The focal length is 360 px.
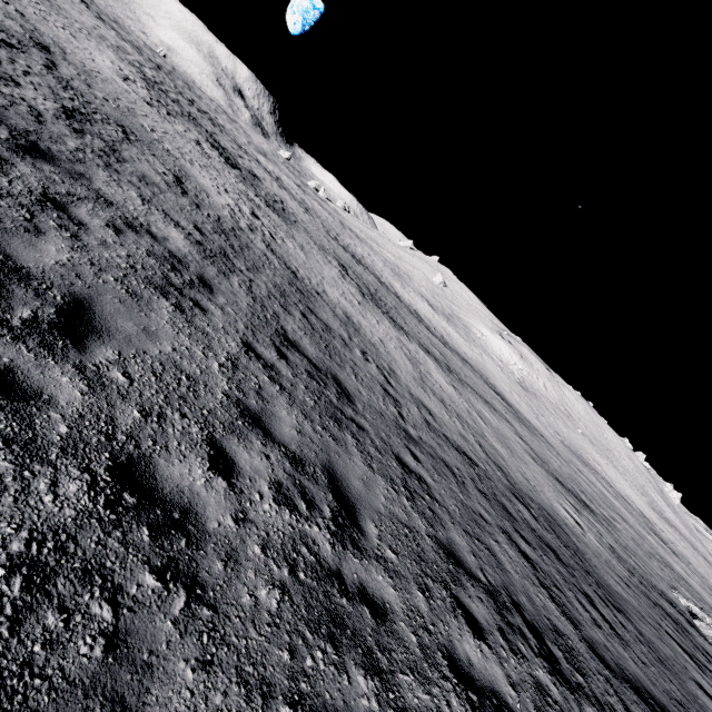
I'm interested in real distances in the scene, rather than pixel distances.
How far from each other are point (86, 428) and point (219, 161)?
26.6 m

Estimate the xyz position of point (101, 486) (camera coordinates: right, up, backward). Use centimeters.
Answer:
(-206, -106, -288)

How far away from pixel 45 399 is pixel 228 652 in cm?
262

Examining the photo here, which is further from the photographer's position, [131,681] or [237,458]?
[237,458]

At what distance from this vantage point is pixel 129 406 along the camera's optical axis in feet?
12.4

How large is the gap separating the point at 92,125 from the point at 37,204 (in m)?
8.39

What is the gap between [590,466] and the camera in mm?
46719

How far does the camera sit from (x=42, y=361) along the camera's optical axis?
3482 millimetres

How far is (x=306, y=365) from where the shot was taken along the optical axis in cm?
860

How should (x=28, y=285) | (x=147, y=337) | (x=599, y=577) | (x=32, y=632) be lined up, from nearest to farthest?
(x=32, y=632) → (x=28, y=285) → (x=147, y=337) → (x=599, y=577)

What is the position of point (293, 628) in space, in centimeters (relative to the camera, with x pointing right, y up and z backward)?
(-54, -232, -304)

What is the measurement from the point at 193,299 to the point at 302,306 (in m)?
5.76

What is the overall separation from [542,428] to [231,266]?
144ft

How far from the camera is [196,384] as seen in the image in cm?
490

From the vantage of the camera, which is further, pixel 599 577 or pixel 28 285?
pixel 599 577

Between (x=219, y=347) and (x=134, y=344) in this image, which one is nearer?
(x=134, y=344)

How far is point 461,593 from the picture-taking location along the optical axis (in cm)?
536

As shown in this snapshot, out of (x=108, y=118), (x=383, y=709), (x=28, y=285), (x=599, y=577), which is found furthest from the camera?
(x=108, y=118)

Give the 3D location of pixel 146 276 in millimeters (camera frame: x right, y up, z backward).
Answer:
(-3781, 1434, -6418)

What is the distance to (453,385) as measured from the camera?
74.4 ft

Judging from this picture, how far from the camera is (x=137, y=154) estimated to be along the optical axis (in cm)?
1257

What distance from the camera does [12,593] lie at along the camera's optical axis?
79.3 inches

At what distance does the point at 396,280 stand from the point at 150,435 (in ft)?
175
